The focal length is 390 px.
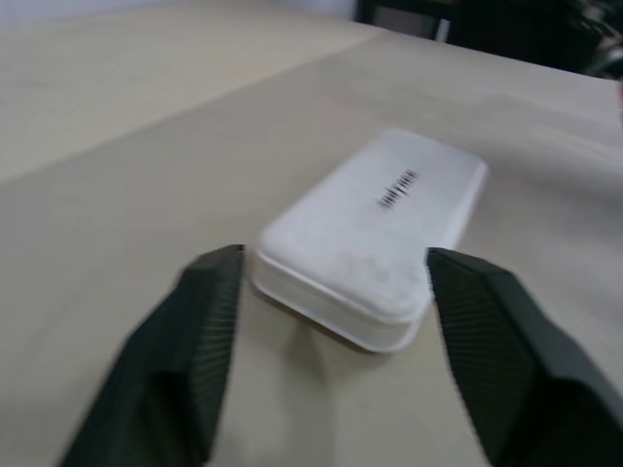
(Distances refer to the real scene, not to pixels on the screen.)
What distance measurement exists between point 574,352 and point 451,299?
0.029 meters

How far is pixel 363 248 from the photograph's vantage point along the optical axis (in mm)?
172

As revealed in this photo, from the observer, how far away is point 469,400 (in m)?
0.078

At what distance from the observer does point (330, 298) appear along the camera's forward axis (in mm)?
155

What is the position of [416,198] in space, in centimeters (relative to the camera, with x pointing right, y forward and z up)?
(5.9, 21.6, 2.1)

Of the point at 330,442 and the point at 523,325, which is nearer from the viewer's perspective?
the point at 523,325

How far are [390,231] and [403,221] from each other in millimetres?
14

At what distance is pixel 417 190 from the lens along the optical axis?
224 mm

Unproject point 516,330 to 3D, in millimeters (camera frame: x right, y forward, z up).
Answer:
(35, 64, -16)

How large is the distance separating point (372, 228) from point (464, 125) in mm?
282

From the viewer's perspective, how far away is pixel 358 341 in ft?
0.512

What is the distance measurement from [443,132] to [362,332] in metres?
0.290

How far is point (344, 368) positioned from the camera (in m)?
0.154

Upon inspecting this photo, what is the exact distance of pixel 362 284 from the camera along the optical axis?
156 millimetres

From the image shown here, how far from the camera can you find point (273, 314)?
17.0 centimetres

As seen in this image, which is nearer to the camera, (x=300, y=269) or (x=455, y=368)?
(x=455, y=368)

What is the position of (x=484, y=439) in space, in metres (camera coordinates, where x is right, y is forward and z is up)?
(0.033, 0.072, -0.039)

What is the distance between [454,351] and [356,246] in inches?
3.54

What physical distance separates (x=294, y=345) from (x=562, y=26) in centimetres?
113.3

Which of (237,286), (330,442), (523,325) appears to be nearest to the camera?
(523,325)

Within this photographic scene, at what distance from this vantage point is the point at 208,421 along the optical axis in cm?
7.0

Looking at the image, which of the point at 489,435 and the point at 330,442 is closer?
the point at 489,435

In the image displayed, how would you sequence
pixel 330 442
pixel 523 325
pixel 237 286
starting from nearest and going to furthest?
pixel 523 325 → pixel 237 286 → pixel 330 442
